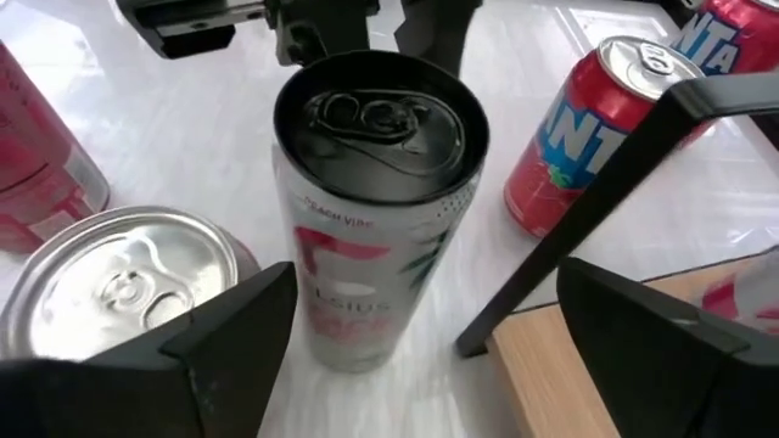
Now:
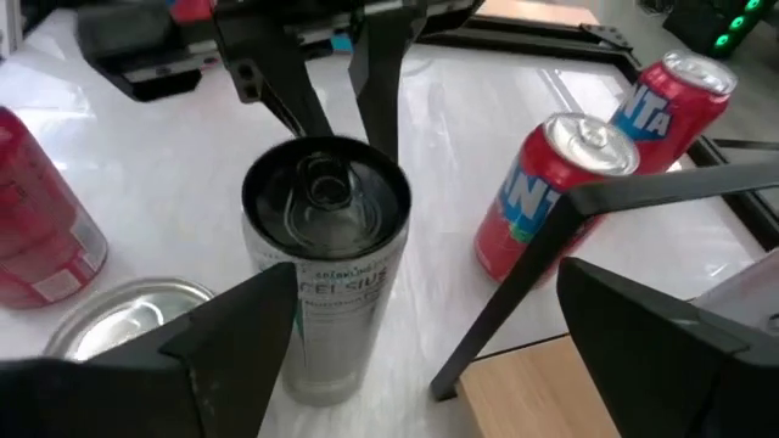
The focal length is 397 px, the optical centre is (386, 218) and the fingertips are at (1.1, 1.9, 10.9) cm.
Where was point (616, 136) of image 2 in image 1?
[682, 65]
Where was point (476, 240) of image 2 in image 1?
[507, 189]
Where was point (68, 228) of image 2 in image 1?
[62, 164]
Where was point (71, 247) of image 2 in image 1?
[66, 186]
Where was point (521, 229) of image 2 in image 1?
[563, 173]
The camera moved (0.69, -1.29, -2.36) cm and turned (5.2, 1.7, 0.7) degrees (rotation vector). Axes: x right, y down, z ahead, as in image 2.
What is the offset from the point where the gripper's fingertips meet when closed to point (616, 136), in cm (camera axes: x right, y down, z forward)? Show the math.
Same point in image 1: (682, 65)
Lens distortion: small
Without the rotation = (682, 65) rotated by (-5.2, -1.7, -0.7) degrees = (654, 104)
Parallax in x = 654 - 616 = 38 px
Pixels from centre = 654 - 386 = 268 px
Depth = (focal length * move right - pixels from centre * move ahead) / parallax = (397 * 0.69 - 268 * (-2.36)) / 38 = (273.93 - (-632.48)) / 38 = 906.41 / 38 = 23.9 cm
Right of the camera = (x - centre x) * depth / focal length = (616 - 386) * 23.9 / 397 = 13.8 cm
Down from the camera = (y - centre y) * depth / focal length = (136 - 218) * 23.9 / 397 = -4.9 cm
From the fingertips = (right, down, depth) - fingertips = (13.8, -4.9, 23.9) - (1.1, 1.9, 10.9) = (12.7, -6.8, 13.0) cm
If I closed now, would that point be between the fingertips? no
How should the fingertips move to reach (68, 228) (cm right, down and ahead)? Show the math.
Same point in image 1: (62, 164)
Lens distortion: small
Without the rotation = (62, 164) rotated by (-5.2, -1.7, -0.7) degrees = (44, 204)
Parallax in x = 44 - 68 = -24 px
Pixels from centre = 44 - 386 = -342 px
Depth = (focal length * move right - pixels from centre * move ahead) / parallax = (397 * 0.69 - (-342) * (-2.36)) / (-24) = (273.93 - 807.12) / (-24) = -533.19 / (-24) = 22.2 cm
Right of the camera ~ -18.0 cm
Down from the camera ~ 0.6 cm
From the fingertips = (right, down, depth) - fingertips = (-18.0, 0.6, 22.2) - (1.1, 1.9, 10.9) = (-19.1, -1.3, 11.3) cm
If I closed now, would that point be between the fingertips? no
